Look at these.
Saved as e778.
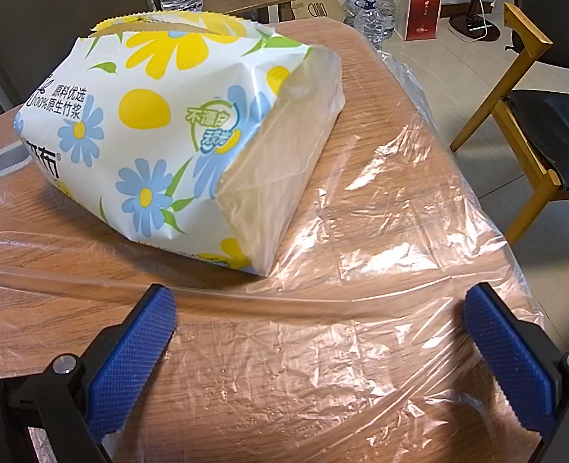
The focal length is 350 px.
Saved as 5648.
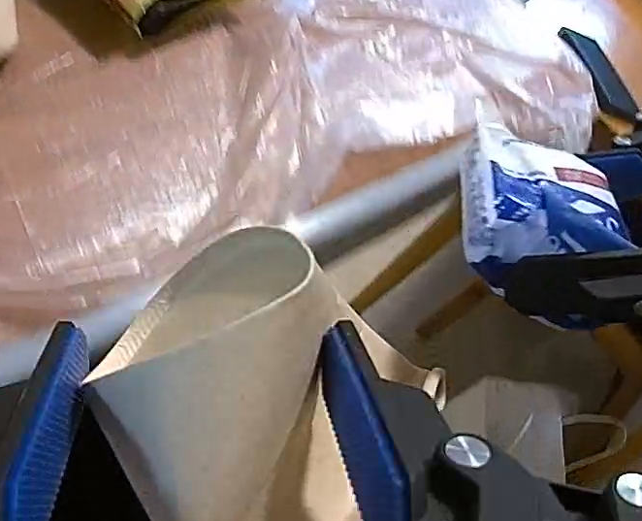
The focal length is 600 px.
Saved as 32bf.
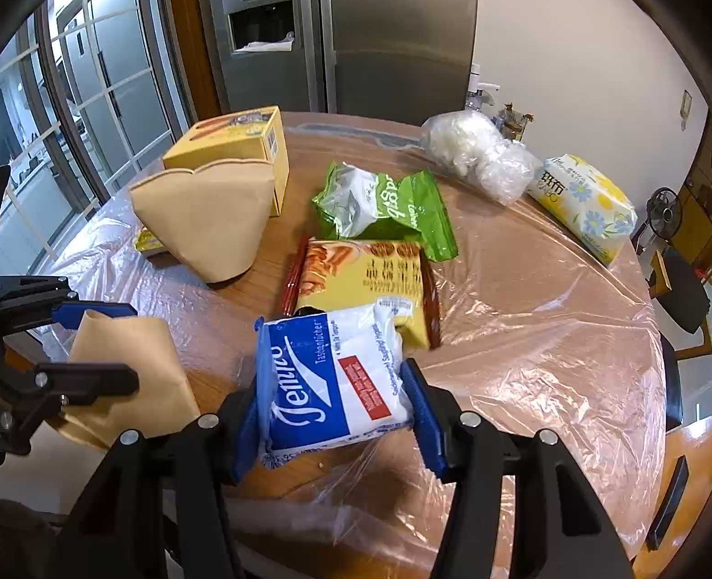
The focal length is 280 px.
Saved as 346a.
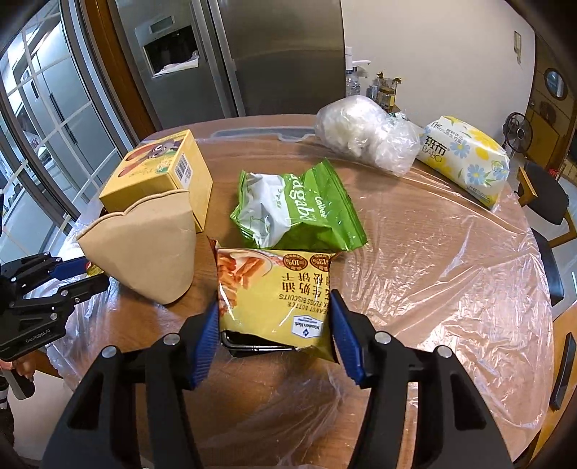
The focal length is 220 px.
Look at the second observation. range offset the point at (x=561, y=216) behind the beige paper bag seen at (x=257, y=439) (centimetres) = 5
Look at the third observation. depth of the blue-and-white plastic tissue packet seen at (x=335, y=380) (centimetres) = 9
